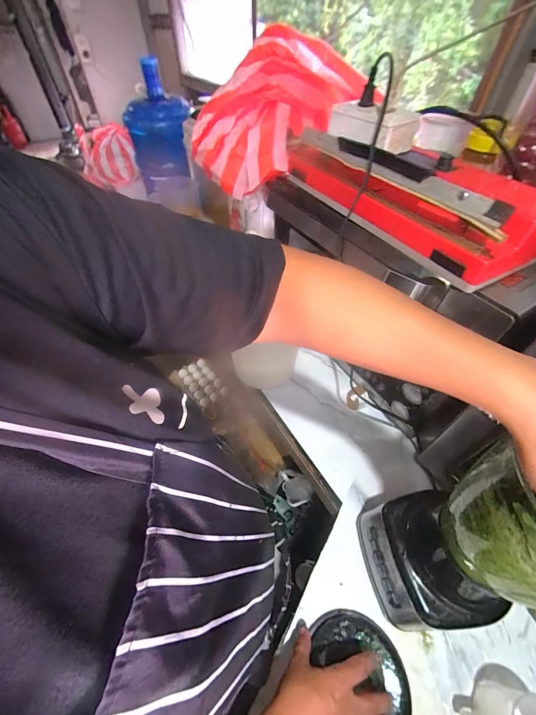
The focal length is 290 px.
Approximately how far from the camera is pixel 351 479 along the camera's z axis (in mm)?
571

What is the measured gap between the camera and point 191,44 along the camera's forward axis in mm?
1373

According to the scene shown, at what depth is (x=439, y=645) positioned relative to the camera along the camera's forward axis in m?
0.43

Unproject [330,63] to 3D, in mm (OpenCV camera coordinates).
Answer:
(118, -554, 548)

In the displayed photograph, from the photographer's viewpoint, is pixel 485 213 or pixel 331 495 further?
pixel 331 495

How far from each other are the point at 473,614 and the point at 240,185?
33.20 inches

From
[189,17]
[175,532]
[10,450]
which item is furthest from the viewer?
[189,17]

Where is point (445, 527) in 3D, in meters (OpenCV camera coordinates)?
(0.203, 0.195, 0.333)

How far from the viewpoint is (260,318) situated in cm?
24.8

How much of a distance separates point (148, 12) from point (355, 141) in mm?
1806

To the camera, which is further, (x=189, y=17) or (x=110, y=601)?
(x=189, y=17)

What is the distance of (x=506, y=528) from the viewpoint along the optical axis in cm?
22.7

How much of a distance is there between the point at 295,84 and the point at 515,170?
477 millimetres

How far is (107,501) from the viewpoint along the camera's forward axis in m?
0.16

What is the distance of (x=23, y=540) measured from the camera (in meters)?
0.13

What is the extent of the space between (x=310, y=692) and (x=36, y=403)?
43.1cm

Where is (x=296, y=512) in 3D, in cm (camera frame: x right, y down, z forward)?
(9.7, 52.4, 98.2)

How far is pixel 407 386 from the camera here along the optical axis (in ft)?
1.72

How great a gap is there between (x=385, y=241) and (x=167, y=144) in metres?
0.94

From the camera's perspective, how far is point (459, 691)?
39.9cm

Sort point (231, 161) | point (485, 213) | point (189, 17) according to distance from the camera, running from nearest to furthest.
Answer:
point (485, 213) < point (231, 161) < point (189, 17)

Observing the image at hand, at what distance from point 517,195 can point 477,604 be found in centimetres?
50.0

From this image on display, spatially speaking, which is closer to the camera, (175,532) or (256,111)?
(175,532)
